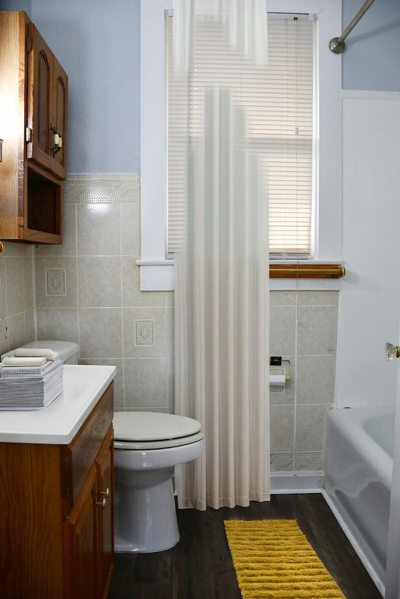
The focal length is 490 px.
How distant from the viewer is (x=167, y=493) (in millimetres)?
2057

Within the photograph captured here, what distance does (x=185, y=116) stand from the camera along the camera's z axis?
86.7 inches

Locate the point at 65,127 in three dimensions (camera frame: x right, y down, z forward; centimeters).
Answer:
(-60, -77, 222)

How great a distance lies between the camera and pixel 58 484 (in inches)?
41.6

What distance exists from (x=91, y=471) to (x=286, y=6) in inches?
87.4

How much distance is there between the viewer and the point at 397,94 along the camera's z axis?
2.40 metres

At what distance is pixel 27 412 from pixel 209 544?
1208mm

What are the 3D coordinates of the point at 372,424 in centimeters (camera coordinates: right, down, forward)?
(84, 61, 241)

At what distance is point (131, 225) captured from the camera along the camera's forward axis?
7.81ft

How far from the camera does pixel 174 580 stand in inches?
72.0

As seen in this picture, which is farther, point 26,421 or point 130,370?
point 130,370

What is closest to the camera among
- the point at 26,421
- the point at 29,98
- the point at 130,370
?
the point at 26,421

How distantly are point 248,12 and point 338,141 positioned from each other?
708mm

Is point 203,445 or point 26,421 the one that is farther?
point 203,445

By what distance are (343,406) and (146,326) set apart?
1.08 meters

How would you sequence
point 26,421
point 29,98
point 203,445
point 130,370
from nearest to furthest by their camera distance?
point 26,421 < point 29,98 < point 203,445 < point 130,370

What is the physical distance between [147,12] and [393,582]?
250 centimetres

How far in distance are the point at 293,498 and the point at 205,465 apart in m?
0.52

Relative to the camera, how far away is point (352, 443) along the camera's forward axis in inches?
85.4

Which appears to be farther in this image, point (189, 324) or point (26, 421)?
point (189, 324)

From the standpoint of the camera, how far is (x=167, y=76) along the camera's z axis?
2308mm

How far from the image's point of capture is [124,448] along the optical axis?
6.25 ft

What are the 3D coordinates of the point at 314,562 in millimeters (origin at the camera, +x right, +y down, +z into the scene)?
(447, 1023, 1926)
